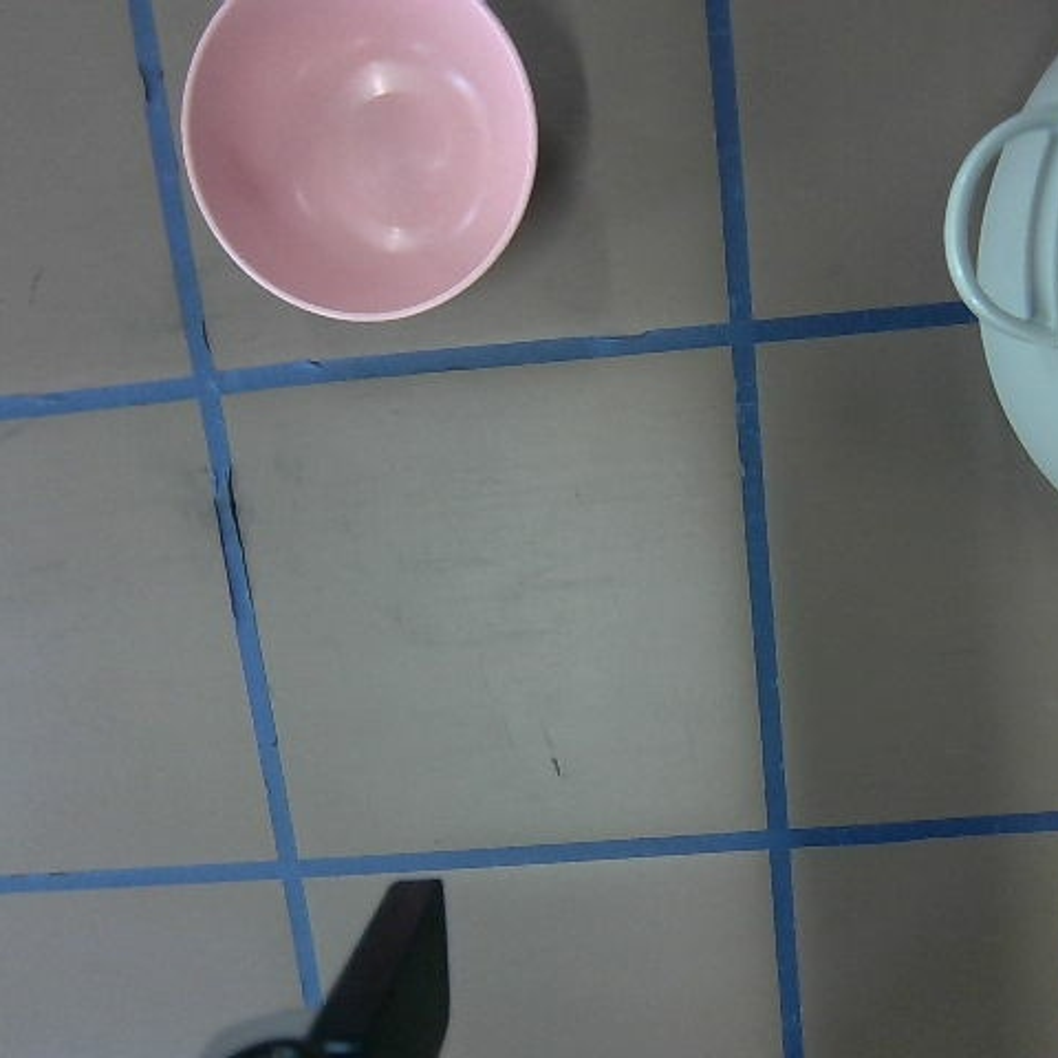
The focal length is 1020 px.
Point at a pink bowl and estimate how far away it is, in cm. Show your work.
Position in the image: (355, 153)
Endpoints: (184, 160), (536, 160)
Apparent span = 536 - 184 = 352 px
Actual span: about 13.4 cm
Distance from the camera = focal length * actual span / apparent span = 1020 * 13.4 / 352 = 38.8 cm
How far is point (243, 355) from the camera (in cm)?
45.1
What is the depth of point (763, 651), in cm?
46.6
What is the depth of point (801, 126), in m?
0.421
